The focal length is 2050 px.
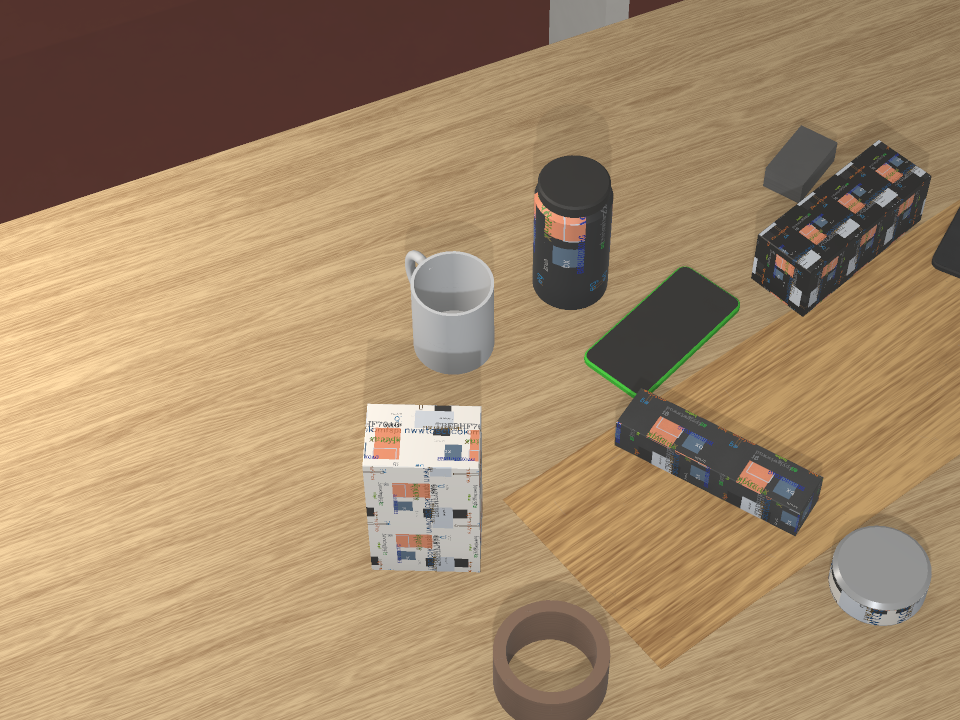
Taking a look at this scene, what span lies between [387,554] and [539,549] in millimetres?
138

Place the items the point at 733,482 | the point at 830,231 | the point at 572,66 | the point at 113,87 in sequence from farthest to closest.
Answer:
1. the point at 113,87
2. the point at 572,66
3. the point at 830,231
4. the point at 733,482

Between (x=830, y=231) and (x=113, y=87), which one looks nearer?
(x=830, y=231)

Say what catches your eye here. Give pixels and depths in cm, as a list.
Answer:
- mug (451, 293): 195.7 cm
- box (840, 227): 195.4 cm

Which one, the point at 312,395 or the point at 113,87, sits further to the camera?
the point at 113,87

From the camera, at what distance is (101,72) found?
133.17 inches

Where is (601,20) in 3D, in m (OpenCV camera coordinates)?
(0.185, -0.518, 3.128)

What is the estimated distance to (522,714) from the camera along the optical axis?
170.2cm

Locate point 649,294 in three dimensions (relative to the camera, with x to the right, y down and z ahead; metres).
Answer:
(0.164, -0.063, 1.984)

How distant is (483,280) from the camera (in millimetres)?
1918

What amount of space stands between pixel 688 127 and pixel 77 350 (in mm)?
666

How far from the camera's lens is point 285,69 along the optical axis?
3.38 meters

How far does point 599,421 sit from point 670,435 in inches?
3.30

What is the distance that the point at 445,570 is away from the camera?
1.80 meters

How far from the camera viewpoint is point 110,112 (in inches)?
131.00

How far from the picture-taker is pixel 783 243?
6.373 feet

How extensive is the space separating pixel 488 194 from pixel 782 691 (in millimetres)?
614

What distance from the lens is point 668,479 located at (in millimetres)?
1862
